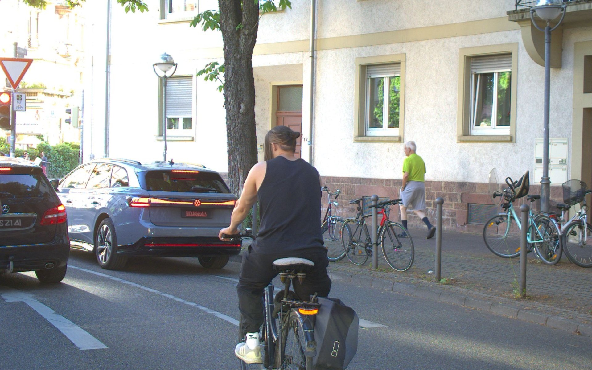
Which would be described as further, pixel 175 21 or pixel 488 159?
pixel 175 21

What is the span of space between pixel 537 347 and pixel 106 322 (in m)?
3.95

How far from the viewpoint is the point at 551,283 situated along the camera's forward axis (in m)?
13.0

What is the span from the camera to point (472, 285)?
42.3ft

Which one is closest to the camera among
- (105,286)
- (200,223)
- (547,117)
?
(105,286)

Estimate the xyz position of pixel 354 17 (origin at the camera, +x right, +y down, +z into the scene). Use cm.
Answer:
(131, -355, 2306)

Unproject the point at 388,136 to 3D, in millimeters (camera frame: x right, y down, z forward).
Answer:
(2010, -945, 22426)

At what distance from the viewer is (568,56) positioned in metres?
18.3

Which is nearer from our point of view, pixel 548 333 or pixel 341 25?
pixel 548 333

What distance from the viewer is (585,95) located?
1804cm

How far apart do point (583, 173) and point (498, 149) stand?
2.14m

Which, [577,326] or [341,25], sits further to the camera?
[341,25]

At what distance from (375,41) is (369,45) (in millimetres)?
184

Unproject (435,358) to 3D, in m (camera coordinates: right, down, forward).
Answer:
(1.14, 1.41, 8.49)

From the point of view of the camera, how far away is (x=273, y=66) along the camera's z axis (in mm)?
24996

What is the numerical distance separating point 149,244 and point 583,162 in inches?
320

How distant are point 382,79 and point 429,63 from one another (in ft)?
6.12

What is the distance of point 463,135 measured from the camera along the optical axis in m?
20.5

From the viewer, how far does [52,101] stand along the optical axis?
66.8 m

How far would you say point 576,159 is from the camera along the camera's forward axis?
18.2 m

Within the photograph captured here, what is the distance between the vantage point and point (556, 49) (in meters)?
18.0

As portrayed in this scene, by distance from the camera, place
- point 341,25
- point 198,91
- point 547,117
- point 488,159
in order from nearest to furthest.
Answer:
point 547,117
point 488,159
point 341,25
point 198,91

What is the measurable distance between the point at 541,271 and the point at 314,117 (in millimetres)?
10532
